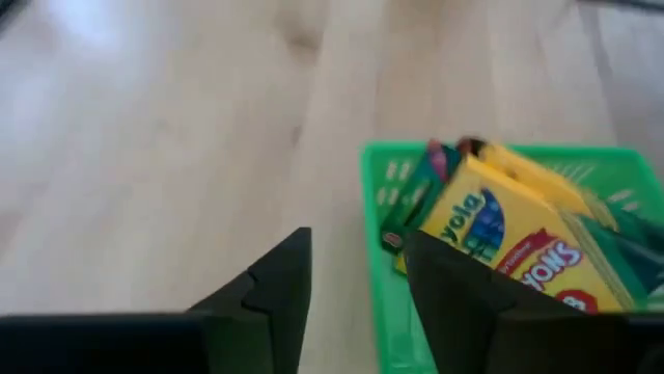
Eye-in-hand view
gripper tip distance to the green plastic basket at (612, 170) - 6.4 inches
